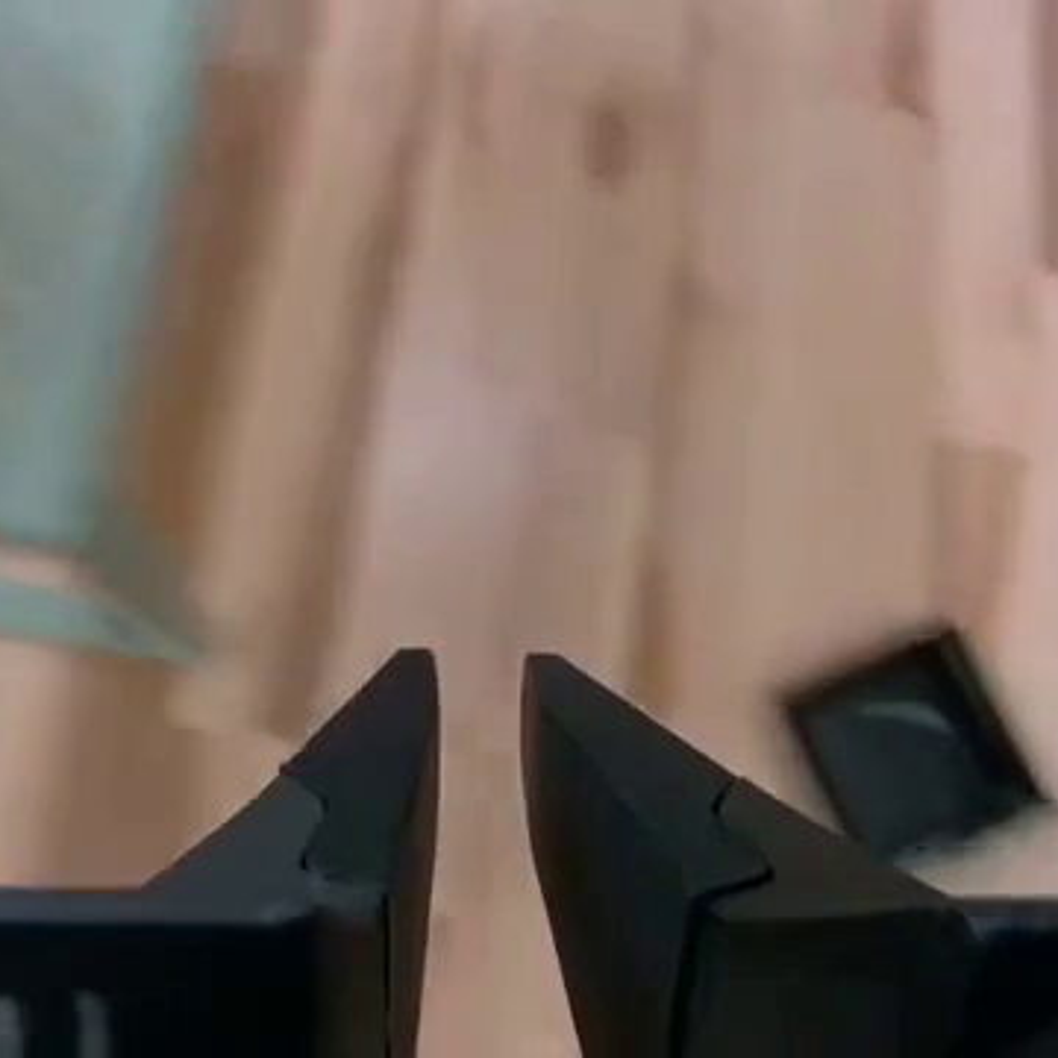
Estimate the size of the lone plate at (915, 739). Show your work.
Real span: about 5.9 cm
Edges: (865, 658), (957, 842)
Span in the image = sqrt((957 - 865)^2 + (842 - 658)^2) = 206 px
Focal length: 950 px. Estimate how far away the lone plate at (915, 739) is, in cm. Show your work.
Depth = focal length * real span / span in the image = 950 * 5.9 / 206 = 27.2 cm
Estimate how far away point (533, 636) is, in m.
0.304
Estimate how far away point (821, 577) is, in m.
0.313
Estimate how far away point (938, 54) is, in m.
0.371
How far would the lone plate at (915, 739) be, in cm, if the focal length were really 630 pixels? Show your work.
Depth = focal length * real span / span in the image = 630 * 5.9 / 206 = 18.0 cm
